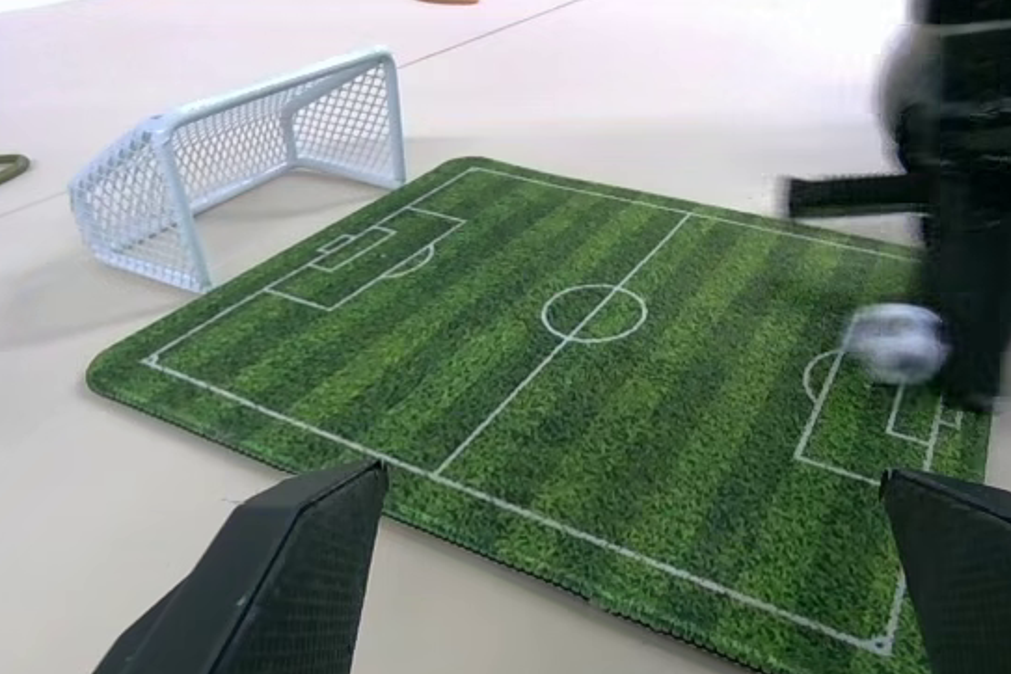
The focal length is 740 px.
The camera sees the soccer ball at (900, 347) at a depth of 207 millimetres.
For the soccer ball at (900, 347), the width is 29 millimetres.
